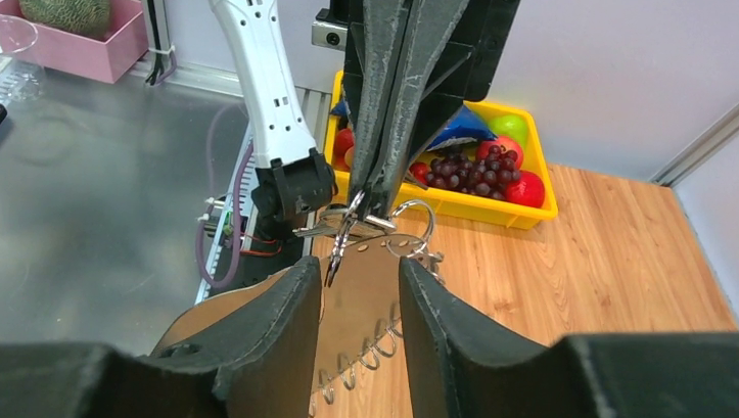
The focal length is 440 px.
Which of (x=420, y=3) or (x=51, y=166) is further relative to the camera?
(x=51, y=166)

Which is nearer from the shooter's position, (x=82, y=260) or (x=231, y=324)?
(x=231, y=324)

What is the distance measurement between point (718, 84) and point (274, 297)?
93.9cm

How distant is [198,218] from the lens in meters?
0.598

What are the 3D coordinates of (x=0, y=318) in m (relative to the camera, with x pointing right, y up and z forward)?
(-0.402, -0.119, 0.466)

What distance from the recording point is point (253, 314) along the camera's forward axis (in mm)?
94

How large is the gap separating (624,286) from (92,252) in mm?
779

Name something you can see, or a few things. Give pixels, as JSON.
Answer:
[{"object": "keyring", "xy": [413, 218]}, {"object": "small silvery key", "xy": [340, 251]}, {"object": "flat brown tag", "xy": [349, 305]}]

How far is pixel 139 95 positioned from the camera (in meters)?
0.704

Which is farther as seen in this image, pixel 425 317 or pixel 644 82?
pixel 644 82

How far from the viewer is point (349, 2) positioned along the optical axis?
17.9cm

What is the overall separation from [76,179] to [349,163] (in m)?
0.376

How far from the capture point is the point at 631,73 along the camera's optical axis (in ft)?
2.479

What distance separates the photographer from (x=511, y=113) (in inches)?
31.75

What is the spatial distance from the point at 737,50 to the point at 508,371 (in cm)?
92.8

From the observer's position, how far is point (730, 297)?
75.3cm

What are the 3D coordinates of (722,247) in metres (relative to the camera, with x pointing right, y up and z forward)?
(0.640, -0.071, 0.795)

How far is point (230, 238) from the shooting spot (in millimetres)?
591
